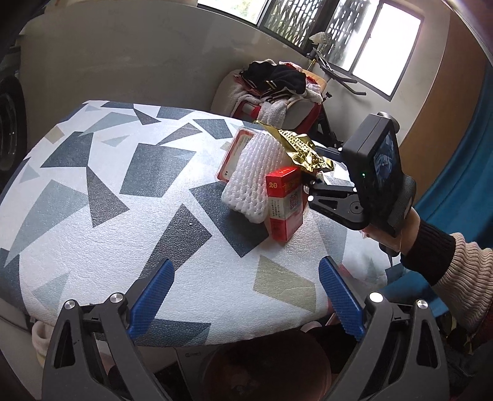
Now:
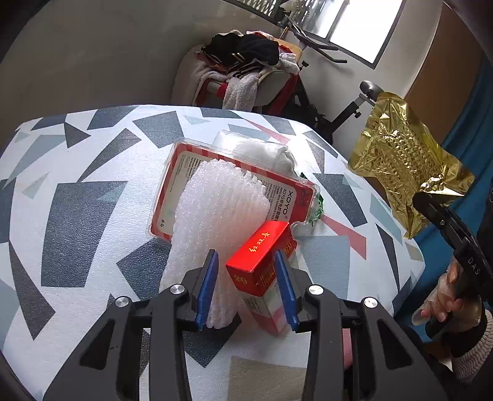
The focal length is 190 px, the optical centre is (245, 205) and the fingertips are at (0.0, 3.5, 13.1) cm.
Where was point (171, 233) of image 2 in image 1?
[231, 177]
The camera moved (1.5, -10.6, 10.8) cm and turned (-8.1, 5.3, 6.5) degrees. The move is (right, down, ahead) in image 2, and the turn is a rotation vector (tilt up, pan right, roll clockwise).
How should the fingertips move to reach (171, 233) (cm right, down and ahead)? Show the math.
Match in image 1: (231, 177)
Lens distortion: small
Without the rotation = (231, 177) rotated by (8.1, -5.3, -6.5) degrees = (208, 151)
Shift in y = 151 - 233 = -82 px
Pixels from centre = 151 - 205 = -54 px
Depth = (focal length * move down - pixels from centre * move ahead) / shift = (190 * (-10.6) - (-54) * 10.8) / (-82) = (-2014 - (-583.2)) / (-82) = -1430.8 / (-82) = 17.4 cm
Right of the camera: about -7.2 cm
Down from the camera: about 2.7 cm
From the fingertips = (right, down, depth) - fingertips = (-7.2, 2.7, 17.4) - (0.0, 3.5, 13.1) = (-7.2, -0.8, 4.3) cm
Between the fingers? no
